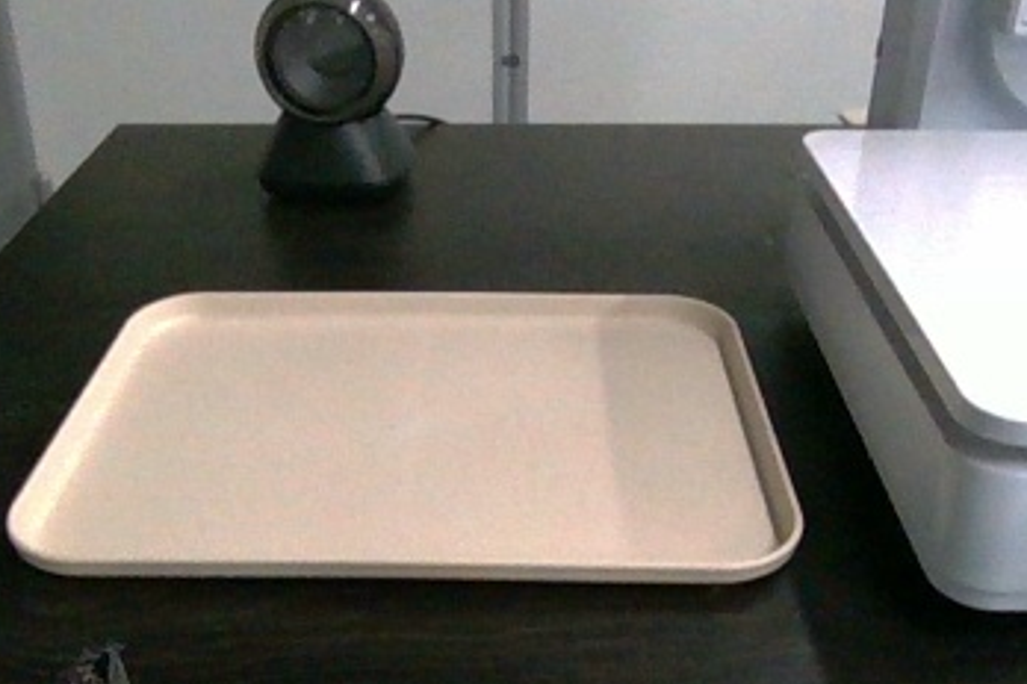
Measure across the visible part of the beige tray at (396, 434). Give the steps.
Physical size ≈ 30.3 cm
Edge pixels: (58, 430), (775, 440)
Apparent size = √((775 - 58)² + (440 - 430)²) = 717 px
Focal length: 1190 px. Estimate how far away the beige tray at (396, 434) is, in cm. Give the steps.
Distance = focal length · physical size / apparent size = 1190 · 30.3 / 717 = 50.3 cm
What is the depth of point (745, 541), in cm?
45.0
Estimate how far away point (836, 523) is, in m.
0.46
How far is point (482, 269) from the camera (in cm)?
67.0
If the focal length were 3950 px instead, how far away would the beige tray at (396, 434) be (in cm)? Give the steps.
Distance = focal length · physical size / apparent size = 3950 · 30.3 / 717 = 166.9 cm
